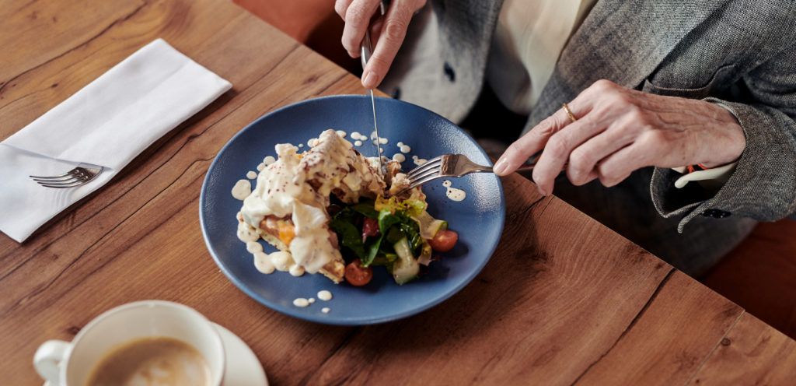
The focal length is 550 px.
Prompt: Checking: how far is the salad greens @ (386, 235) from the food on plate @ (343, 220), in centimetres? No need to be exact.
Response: My estimate is 4 centimetres.

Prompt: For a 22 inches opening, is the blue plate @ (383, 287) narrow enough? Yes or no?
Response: Yes

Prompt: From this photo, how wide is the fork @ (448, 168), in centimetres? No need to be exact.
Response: Looks like 2 centimetres.

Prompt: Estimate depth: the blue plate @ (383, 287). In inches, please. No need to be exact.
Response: Looks like 18 inches.

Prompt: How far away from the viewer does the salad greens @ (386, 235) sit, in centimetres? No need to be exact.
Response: That's 46 centimetres.

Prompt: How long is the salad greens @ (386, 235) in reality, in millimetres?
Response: That's around 86 millimetres.

